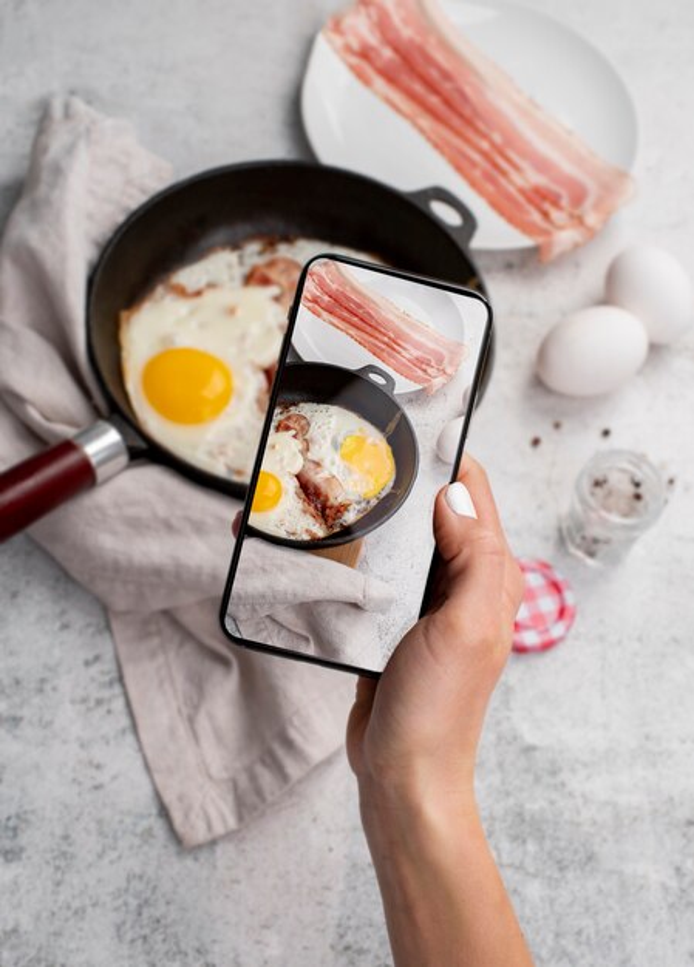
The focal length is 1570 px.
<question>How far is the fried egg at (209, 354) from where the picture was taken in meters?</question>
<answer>Depth: 0.820 m.</answer>
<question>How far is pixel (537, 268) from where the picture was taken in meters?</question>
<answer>Depth: 0.898 m.</answer>
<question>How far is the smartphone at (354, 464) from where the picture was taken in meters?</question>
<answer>Depth: 0.617 m.</answer>
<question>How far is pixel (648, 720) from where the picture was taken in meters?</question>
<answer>Depth: 0.797 m.</answer>
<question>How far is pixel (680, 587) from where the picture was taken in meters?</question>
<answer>Depth: 0.830 m.</answer>
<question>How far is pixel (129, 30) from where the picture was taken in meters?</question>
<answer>Depth: 0.931 m.</answer>
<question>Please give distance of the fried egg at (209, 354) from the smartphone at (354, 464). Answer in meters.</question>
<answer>About 0.224 m, straight-line.</answer>
